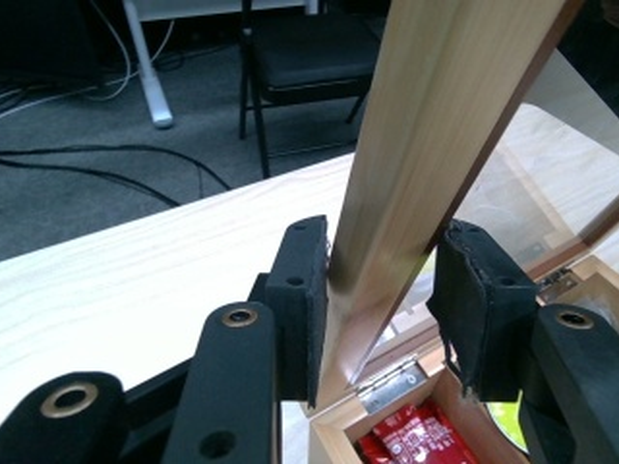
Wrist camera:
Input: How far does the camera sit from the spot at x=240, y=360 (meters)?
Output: 0.06
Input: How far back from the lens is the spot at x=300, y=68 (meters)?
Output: 1.08
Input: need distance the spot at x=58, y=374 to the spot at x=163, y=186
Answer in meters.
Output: 1.17
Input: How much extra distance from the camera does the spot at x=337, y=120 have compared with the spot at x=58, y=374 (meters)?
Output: 1.40
